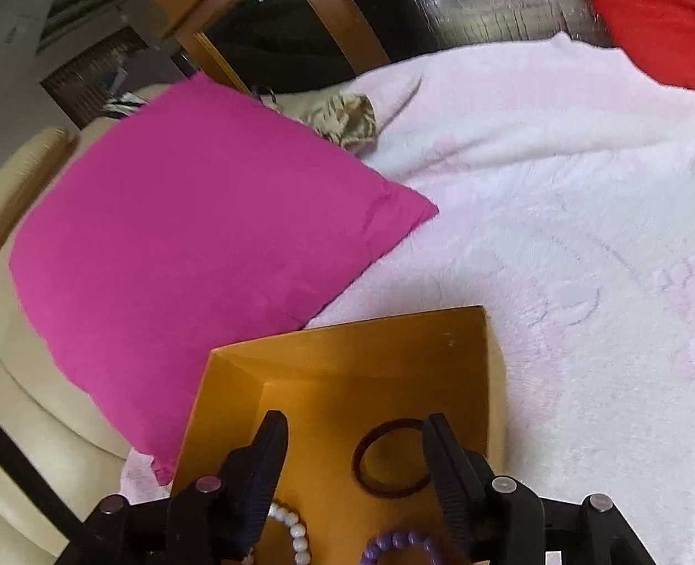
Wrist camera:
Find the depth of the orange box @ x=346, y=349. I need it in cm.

19.9 cm from the camera.

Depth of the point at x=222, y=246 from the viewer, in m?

Maybe 0.266 m.

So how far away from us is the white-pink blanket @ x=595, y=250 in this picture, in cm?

Somewhere near 19.9 cm.

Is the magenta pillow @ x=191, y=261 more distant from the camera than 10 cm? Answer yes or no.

yes

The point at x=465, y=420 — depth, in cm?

That's 16.9 cm.

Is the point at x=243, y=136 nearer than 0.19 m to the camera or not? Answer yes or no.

no

